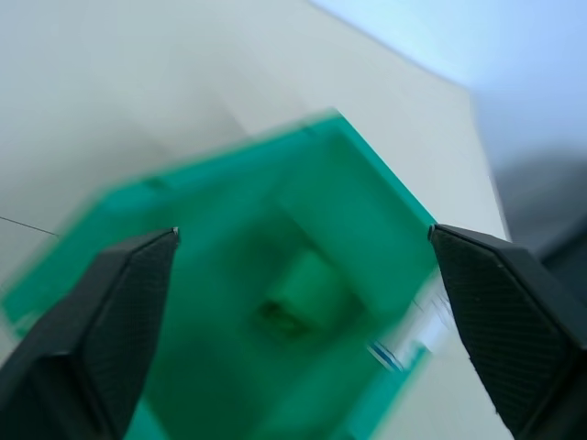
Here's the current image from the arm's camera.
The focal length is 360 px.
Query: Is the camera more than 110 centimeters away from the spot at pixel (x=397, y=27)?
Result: no
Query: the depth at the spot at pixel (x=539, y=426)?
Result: 6.3 centimeters, roughly.
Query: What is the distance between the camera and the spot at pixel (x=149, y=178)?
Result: 13.2 centimeters from the camera.
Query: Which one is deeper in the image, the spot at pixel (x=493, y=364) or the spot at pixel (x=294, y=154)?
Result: The spot at pixel (x=294, y=154), by depth.
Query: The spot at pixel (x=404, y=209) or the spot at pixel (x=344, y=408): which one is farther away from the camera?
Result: Looks like the spot at pixel (x=404, y=209).
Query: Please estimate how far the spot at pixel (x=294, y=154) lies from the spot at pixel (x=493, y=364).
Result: Close to 14.7 centimeters.
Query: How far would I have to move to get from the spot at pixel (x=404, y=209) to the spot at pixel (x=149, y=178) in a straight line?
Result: Straight line: 14.7 centimeters.
